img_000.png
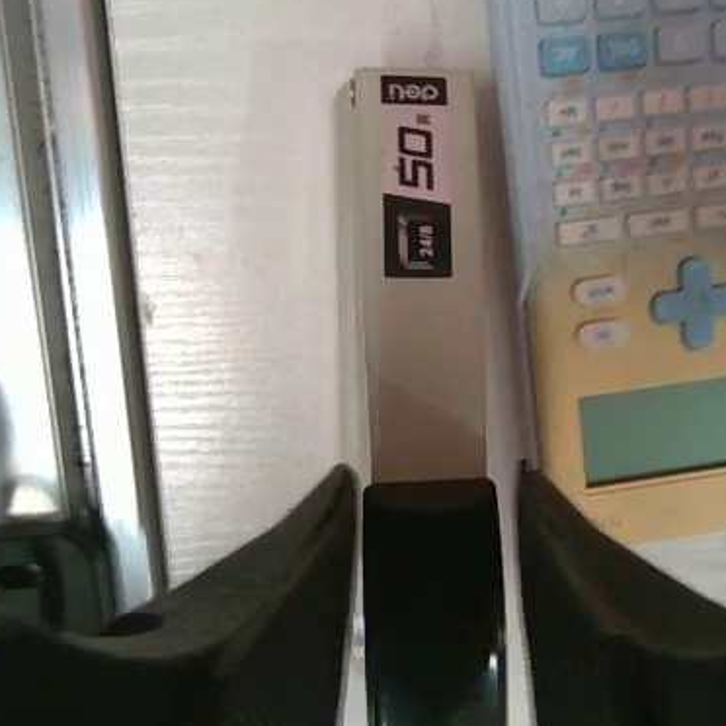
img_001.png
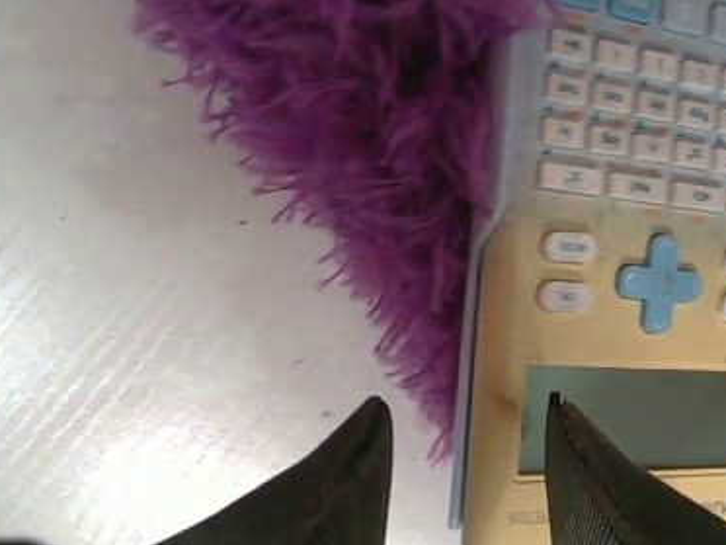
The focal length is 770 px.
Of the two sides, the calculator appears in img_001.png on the right.
